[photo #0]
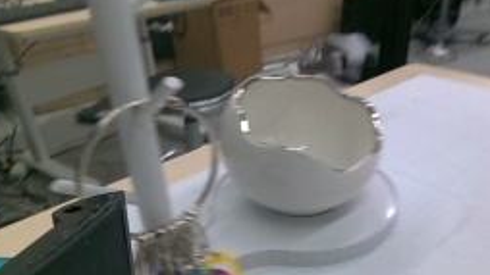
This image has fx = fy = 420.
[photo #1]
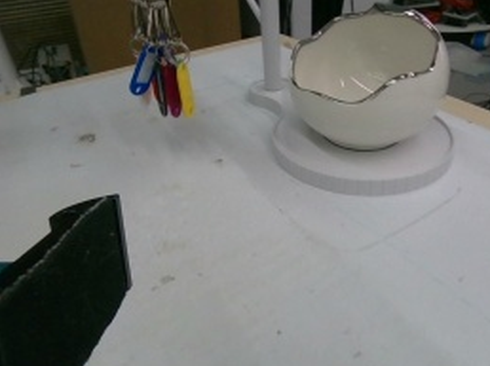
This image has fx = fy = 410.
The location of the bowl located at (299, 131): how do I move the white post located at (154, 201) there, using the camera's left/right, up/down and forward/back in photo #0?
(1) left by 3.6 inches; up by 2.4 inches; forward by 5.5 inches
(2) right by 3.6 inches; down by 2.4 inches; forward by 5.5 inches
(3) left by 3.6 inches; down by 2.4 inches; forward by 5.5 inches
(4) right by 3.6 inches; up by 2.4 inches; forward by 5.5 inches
(4)
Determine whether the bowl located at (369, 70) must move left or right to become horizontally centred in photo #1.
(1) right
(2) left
(2)
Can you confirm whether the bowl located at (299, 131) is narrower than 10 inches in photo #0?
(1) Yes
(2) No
(1)
